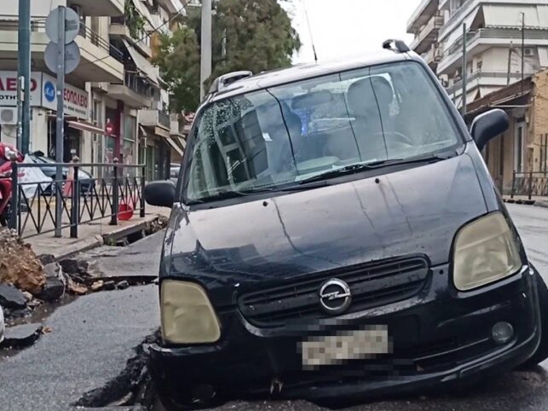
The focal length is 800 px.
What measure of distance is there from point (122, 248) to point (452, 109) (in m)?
7.26

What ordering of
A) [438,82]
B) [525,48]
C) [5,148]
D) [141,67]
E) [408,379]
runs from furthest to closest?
[525,48] > [141,67] > [5,148] > [438,82] > [408,379]

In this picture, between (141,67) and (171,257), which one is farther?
(141,67)

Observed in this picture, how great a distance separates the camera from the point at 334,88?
5001 mm

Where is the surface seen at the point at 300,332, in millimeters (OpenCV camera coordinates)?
(113, 541, 3443)

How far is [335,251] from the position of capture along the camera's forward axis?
3528mm

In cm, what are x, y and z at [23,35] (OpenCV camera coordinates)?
(-429, -291, 1396)

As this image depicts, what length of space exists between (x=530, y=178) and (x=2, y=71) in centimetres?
2123

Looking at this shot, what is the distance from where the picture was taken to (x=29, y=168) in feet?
31.6

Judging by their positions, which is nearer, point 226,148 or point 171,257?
point 171,257

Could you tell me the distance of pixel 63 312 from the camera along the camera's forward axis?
6.81m

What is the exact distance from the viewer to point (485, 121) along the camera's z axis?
4841 millimetres

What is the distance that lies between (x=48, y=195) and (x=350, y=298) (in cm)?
764

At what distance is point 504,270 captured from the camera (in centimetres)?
359

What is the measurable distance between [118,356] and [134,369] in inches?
14.7

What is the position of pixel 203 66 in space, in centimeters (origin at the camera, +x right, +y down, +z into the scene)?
(-198, -389, 2266)

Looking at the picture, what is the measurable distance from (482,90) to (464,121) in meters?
51.5

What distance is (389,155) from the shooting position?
14.5ft

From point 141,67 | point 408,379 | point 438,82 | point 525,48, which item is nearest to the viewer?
point 408,379

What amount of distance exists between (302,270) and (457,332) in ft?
2.37

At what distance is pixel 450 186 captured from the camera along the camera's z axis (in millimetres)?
3877

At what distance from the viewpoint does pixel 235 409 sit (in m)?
3.63

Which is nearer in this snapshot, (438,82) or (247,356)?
(247,356)
